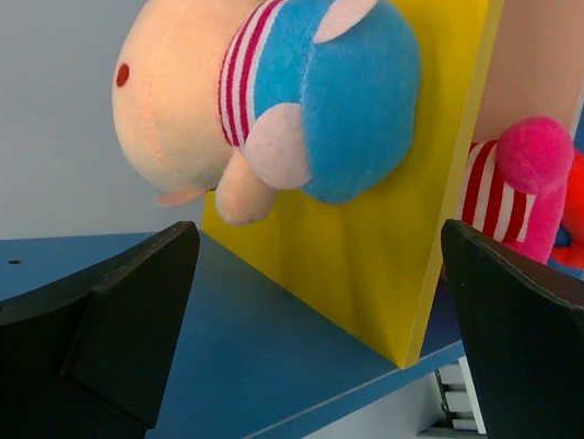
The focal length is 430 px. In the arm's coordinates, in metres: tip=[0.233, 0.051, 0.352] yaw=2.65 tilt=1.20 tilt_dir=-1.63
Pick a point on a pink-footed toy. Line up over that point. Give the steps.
Pink-footed toy: pixel (512, 197)
Spot straight below the gripper: (422, 232)
Offset right in the picture ≈ 0.009 m
Offset up in the picture ≈ 0.019 m
Picture right, in the arm's axes = (cos(yaw), sin(yaw)) = (cos(2.65), sin(2.65)) = (-0.882, 0.472)
Picture up, in the arm's axes = (-sin(yaw), cos(yaw)) = (-0.472, -0.882)
Move = offset right × picture right + offset up × picture up = 0.009 × (-0.882, 0.472) + 0.019 × (-0.472, -0.882) = (-0.017, -0.013) m
Target = tip + move = (0.233, 0.051) + (-0.017, -0.013) = (0.216, 0.038) m
Length of the move = √((-0.017)² + (-0.013)²) = 0.021 m
Lined up before the move (within 0.02 m)? 0.021 ≥ 0.02, so no
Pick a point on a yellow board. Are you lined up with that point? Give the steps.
Yellow board: pixel (361, 261)
Spot straight below the gripper: (422, 232)
Offset right in the picture ≈ -0.038 m
Offset up in the picture ≈ -0.014 m
Picture right, in the arm's axes = (cos(yaw), sin(yaw)) = (cos(2.65), sin(2.65)) = (-0.882, 0.472)
Picture up, in the arm's axes = (-sin(yaw), cos(yaw)) = (-0.472, -0.882)
Move = offset right × picture right + offset up × picture up = -0.038 × (-0.882, 0.472) + (-0.014) × (-0.472, -0.882) = (0.040, -0.006) m
Target = tip + move = (0.233, 0.051) + (0.040, -0.006) = (0.273, 0.045) m
Length of the move = √(0.040² + (-0.006)²) = 0.040 m
Lined up (within 0.02 m)? 0.040 ≥ 0.02, so no
